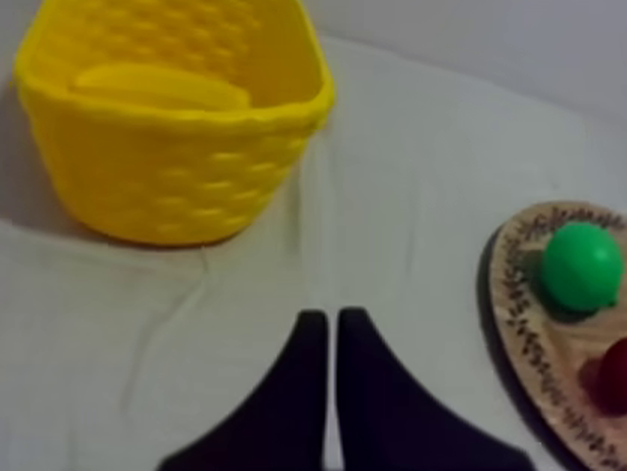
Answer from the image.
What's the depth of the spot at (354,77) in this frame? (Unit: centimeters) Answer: approx. 60.7 centimeters
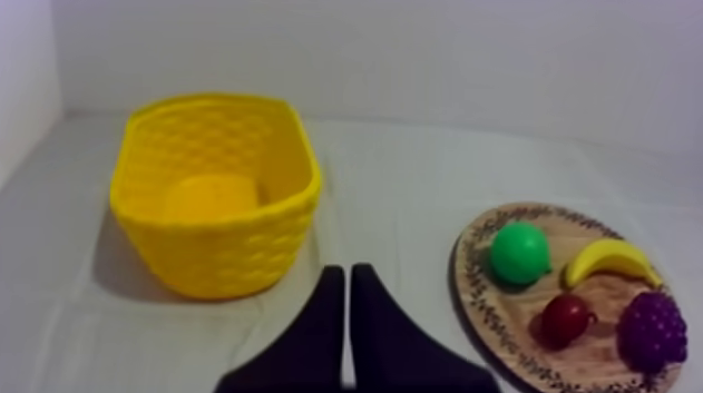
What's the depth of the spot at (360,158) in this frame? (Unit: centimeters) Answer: approx. 63.7 centimeters
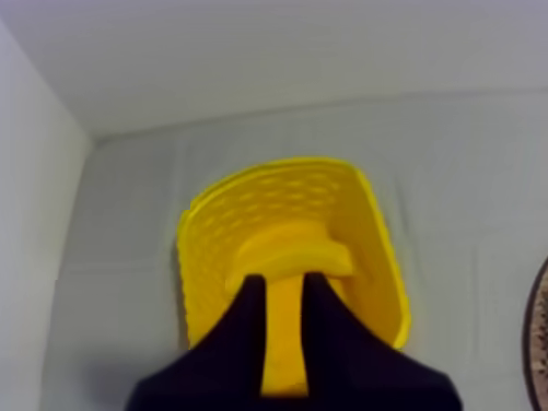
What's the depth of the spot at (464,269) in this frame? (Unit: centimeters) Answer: approx. 44.8 centimeters
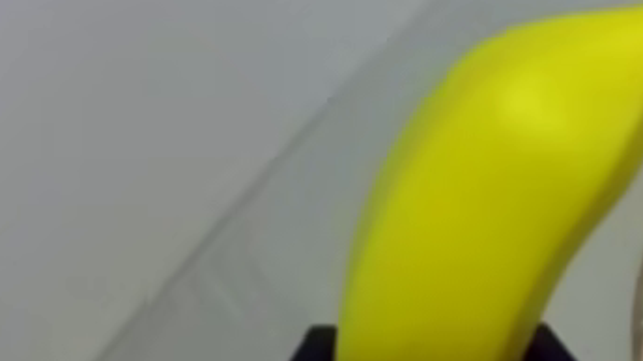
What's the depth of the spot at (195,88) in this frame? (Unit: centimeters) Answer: approx. 46.7 centimeters
